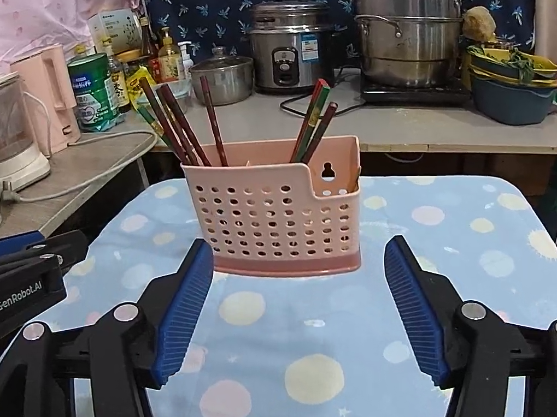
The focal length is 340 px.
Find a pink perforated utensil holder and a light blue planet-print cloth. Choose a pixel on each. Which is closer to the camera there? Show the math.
Pink perforated utensil holder: pixel (270, 216), depth ≈ 34.9 cm
Light blue planet-print cloth: pixel (301, 394), depth ≈ 24.1 cm
Compare the depths: 24.1 < 34.9
Closer: light blue planet-print cloth
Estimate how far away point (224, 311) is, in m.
0.334
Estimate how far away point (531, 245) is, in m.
0.360
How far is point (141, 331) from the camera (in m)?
0.070
